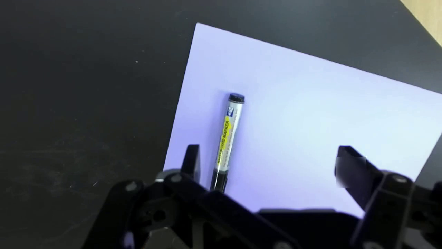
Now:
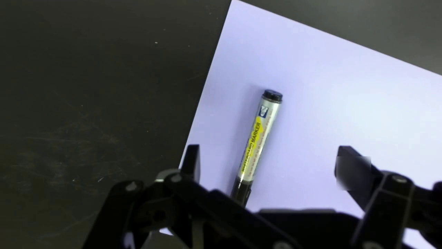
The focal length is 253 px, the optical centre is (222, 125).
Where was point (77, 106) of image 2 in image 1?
[71, 120]
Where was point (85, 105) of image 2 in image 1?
[78, 119]
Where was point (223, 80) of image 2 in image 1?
[195, 89]
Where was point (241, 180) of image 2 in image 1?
[218, 170]
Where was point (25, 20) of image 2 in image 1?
[22, 50]
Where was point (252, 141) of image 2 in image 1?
[224, 136]
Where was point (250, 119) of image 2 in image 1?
[220, 119]
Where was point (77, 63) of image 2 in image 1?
[69, 84]
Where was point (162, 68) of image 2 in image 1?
[143, 82]
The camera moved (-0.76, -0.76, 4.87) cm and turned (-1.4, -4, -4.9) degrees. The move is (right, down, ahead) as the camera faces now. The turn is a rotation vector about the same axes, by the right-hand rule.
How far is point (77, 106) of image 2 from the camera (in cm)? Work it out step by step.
Same point in image 1: (71, 120)
Lens distortion: small
With the camera's turn undone = (71, 120) rotated by (1.4, 4, 4.9) degrees = (95, 102)
Parallax in x = 95 - 77 = 18 px
Pixels from centre = 95 - 222 = -127 px
Depth = (focal length · move right - pixels from centre · move ahead) / parallax = (253 · (-0.76) - (-127) · 4.87) / 18 = (-192.28 - (-618.49)) / 18 = 426.21 / 18 = 23.7 cm
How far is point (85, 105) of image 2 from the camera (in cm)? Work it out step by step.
Same point in image 1: (78, 119)
Lens distortion: small
With the camera's turn undone = (78, 119) rotated by (1.4, 4, 4.9) degrees = (102, 102)
Parallax in x = 102 - 85 = 17 px
Pixels from centre = 102 - 222 = -120 px
Depth = (focal length · move right - pixels from centre · move ahead) / parallax = (253 · (-0.76) - (-120) · 4.87) / 17 = (-192.28 - (-584.4)) / 17 = 392.12 / 17 = 23.1 cm
